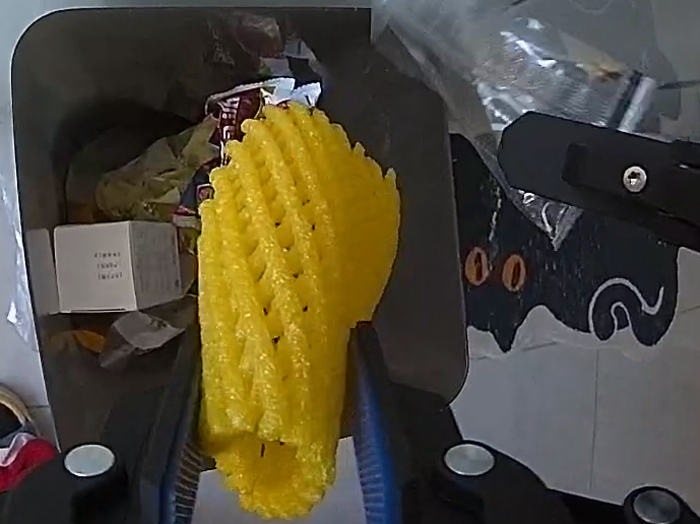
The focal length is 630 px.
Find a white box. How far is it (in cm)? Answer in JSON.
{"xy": [110, 267], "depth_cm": 30.6}
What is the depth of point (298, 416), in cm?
9.1
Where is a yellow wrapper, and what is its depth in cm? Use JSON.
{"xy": [302, 216], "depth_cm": 11.6}
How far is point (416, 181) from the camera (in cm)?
32.1
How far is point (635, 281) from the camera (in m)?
0.841
